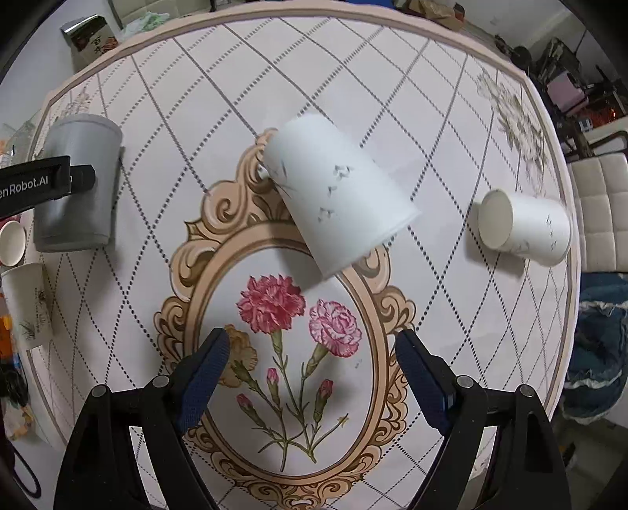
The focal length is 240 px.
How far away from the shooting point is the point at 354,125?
0.18m

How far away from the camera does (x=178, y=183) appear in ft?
0.55

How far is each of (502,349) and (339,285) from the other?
20.5cm

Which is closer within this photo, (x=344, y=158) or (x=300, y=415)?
(x=344, y=158)

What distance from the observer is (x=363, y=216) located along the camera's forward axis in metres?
0.11

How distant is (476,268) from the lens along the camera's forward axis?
0.612ft

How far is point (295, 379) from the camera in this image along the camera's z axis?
0.17m

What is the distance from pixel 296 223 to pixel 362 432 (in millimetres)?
190

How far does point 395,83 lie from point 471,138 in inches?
3.80

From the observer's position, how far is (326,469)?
0.18 metres

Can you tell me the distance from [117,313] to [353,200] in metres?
0.21

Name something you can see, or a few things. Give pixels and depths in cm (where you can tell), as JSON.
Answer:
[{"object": "white paper cup", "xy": [340, 196], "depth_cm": 11.4}, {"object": "upright white cup", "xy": [30, 306]}]

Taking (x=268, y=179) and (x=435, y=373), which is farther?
(x=268, y=179)

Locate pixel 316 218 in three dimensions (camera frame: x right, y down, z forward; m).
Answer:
(0.002, -0.024, 0.121)

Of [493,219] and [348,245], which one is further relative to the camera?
[493,219]

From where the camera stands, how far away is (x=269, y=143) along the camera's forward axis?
5.08 inches

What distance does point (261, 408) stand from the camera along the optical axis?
17.4 centimetres

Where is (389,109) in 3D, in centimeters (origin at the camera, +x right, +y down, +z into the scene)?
(7.1, -14.3, 17.8)
